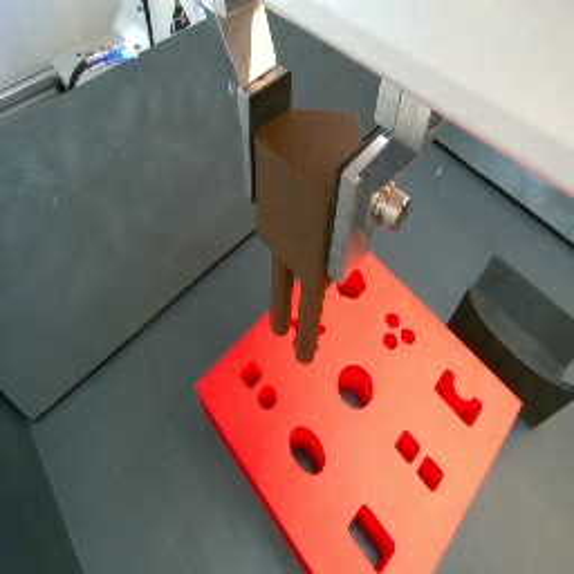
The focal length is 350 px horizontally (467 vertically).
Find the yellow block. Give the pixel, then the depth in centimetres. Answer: I can't see the yellow block here.
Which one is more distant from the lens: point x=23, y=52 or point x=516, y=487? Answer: Point x=23, y=52
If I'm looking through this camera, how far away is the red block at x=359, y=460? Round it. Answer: 32 centimeters
